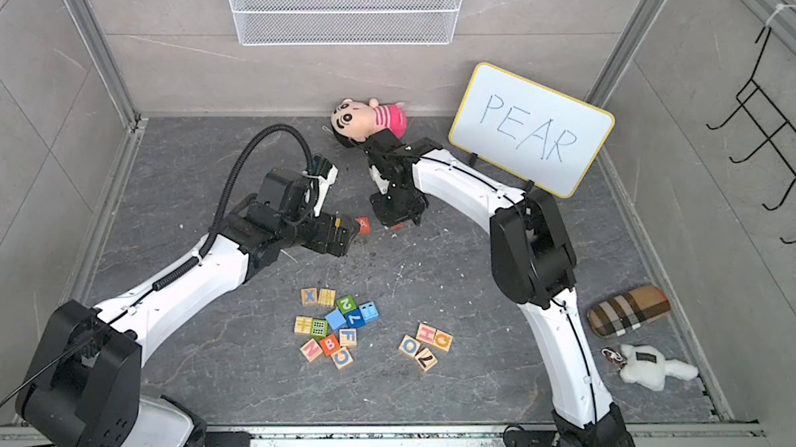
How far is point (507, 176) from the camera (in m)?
1.11
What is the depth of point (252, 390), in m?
0.82
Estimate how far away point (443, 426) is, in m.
0.79
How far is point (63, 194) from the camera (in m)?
1.00
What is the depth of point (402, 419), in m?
0.79
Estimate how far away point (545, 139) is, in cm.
103.1
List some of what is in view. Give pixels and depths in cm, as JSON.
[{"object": "white wire mesh basket", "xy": [269, 9], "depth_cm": 95.5}, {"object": "wooden 7 block", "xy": [426, 359], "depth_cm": 83.8}, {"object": "wooden N block", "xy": [312, 349], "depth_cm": 84.9}, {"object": "white plush toy", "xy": [646, 367], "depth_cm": 81.2}]
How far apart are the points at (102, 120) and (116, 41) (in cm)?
19.4
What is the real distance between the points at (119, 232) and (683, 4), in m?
1.25
